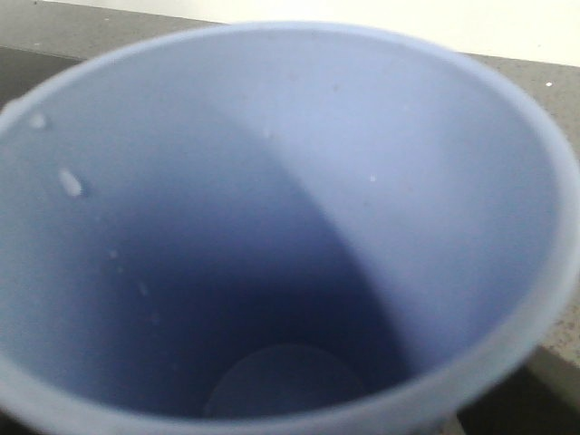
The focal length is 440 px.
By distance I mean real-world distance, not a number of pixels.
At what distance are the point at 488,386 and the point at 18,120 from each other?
83 millimetres

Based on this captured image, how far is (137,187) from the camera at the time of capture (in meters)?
0.10

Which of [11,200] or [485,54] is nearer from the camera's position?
[11,200]

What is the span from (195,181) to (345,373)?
0.273 feet

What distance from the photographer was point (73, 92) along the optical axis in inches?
3.26

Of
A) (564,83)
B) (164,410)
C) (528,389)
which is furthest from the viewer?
(564,83)

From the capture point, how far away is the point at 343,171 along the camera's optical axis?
11.0cm

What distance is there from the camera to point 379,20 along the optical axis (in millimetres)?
338

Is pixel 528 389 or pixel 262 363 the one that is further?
pixel 262 363

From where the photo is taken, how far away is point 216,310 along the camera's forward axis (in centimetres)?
12.9

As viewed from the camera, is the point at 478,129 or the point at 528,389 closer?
the point at 528,389

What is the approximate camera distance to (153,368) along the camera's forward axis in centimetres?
11.2

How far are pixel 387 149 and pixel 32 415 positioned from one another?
8.1 centimetres

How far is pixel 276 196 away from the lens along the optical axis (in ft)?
0.38

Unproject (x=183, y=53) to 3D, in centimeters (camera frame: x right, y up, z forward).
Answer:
(-2.3, 3.2, 9.3)

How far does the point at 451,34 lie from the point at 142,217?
0.30m

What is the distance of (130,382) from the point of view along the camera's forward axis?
0.333 ft

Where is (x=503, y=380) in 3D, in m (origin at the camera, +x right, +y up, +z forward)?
(0.029, -0.024, 0.063)

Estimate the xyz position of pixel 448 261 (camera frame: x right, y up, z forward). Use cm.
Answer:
(3.3, -1.2, 9.6)

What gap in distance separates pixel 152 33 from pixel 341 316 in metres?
0.33

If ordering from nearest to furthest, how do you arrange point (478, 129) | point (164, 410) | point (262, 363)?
point (478, 129) < point (164, 410) < point (262, 363)

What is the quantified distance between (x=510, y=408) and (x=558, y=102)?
26.2 centimetres

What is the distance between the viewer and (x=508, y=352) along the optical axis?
0.182ft
